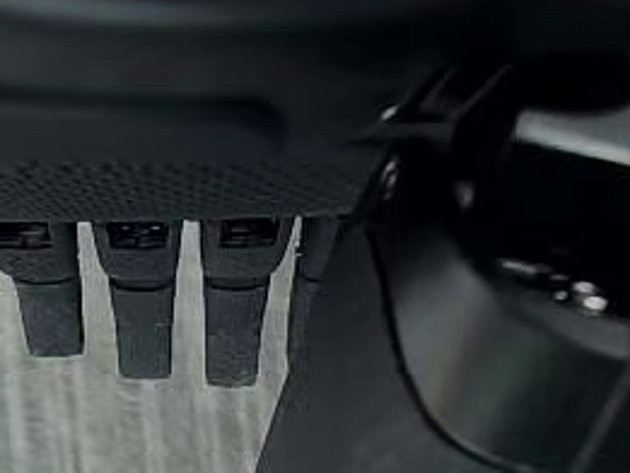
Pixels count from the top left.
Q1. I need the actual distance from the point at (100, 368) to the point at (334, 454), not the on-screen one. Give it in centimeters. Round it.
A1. 48

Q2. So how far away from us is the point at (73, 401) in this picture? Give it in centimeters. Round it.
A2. 50

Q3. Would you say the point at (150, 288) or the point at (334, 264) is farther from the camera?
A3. point at (150, 288)

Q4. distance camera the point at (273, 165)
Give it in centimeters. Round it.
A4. 7

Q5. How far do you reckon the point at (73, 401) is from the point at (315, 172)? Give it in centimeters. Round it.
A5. 48

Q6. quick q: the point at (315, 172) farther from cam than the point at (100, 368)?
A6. nope

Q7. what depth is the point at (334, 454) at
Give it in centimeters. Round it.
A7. 6

